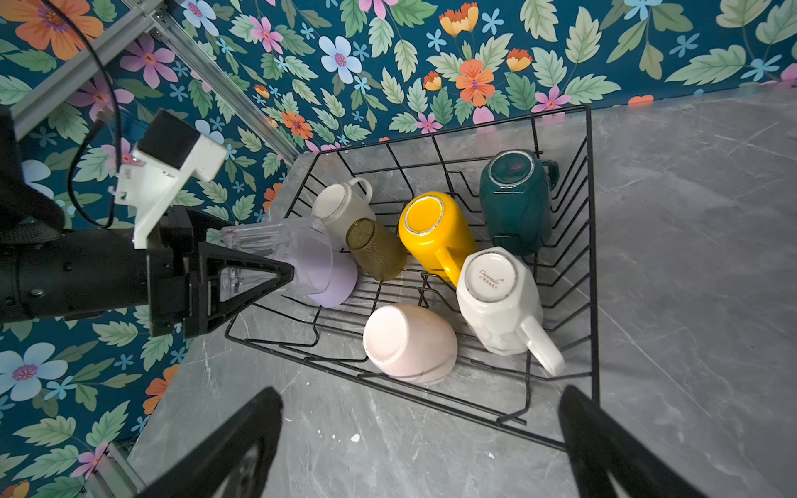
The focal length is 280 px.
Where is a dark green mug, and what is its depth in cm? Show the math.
Position in the image: (519, 184)
Edge pixels: (480, 197), (550, 206)
Span in the image = √((550 - 480)² + (206 - 197)²) = 71 px
True span ≈ 7.6 cm
Distance from the camera = focal length · true span / span in the image = 280 · 7.6 / 71 = 30.0 cm
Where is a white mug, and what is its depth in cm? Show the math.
Position in the image: (496, 289)
Edge pixels: (472, 329), (541, 304)
Span in the image = √((541 - 472)² + (329 - 304)²) = 73 px
True span ≈ 6.5 cm
Distance from the camera = focal length · true span / span in the image = 280 · 6.5 / 73 = 24.9 cm
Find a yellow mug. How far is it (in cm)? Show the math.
Position in the image: (436, 235)
Edge pixels: (416, 258), (463, 216)
Span in the image = √((463 - 416)² + (258 - 216)²) = 63 px
True span ≈ 7.1 cm
Distance from the camera = focal length · true span / span in the image = 280 · 7.1 / 63 = 31.6 cm
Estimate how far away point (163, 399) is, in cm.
56.7
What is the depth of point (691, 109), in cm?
38.1
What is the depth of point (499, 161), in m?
0.30
